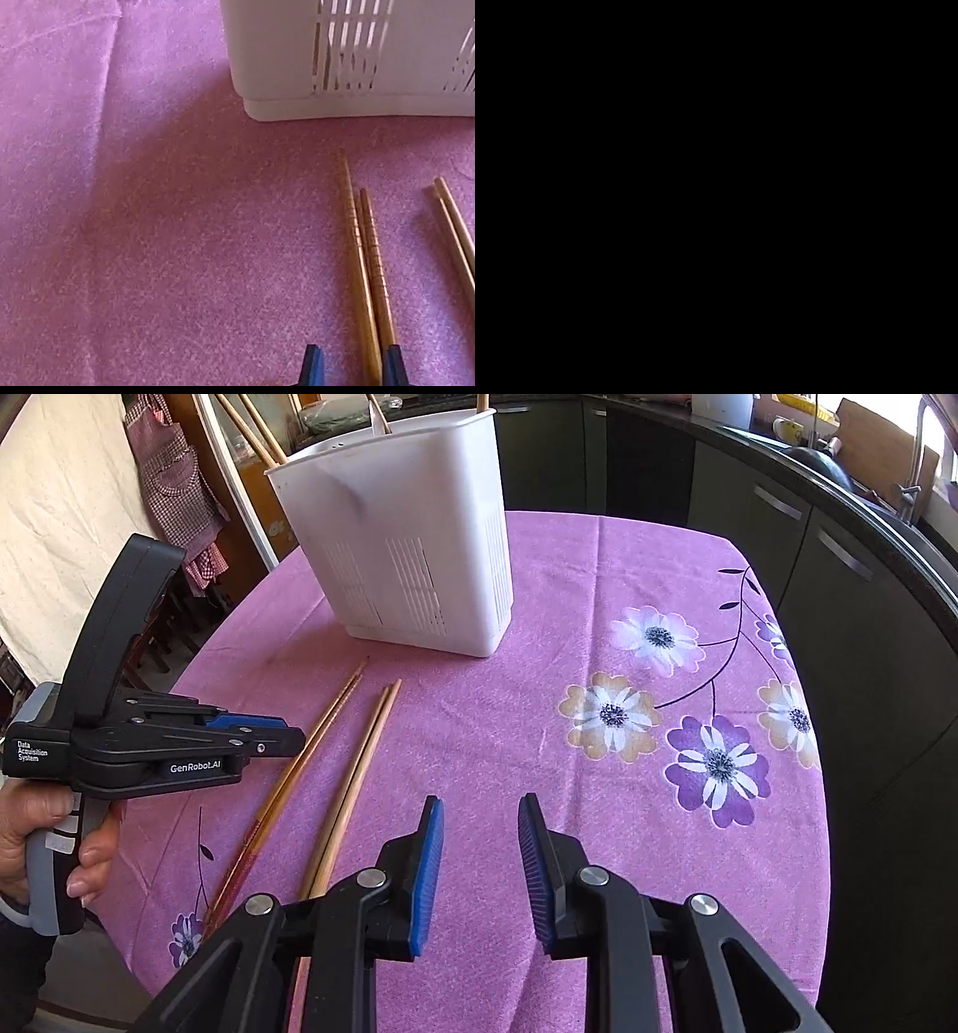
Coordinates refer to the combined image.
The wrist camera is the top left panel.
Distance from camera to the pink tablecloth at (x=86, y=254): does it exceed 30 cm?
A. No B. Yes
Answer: A. No
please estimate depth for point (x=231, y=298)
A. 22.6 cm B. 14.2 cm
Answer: B. 14.2 cm
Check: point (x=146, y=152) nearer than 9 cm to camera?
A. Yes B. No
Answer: B. No
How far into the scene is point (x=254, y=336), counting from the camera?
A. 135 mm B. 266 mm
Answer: A. 135 mm
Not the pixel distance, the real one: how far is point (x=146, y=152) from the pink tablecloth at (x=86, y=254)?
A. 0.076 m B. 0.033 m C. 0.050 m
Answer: C. 0.050 m
